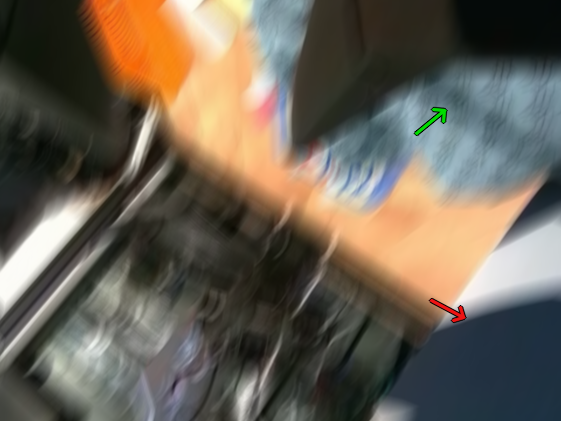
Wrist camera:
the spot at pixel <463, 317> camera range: 21 centimeters
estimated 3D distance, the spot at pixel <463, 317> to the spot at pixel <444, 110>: 11 centimeters
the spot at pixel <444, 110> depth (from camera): 18 centimeters
